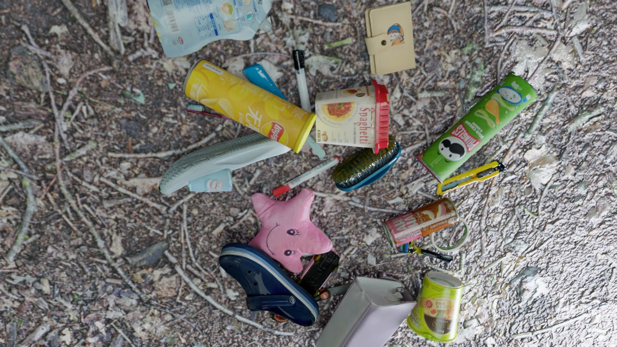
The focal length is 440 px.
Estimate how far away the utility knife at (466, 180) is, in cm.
90.9
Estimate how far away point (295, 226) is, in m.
0.819
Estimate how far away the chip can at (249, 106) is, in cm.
72.9
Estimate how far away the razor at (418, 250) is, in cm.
96.0
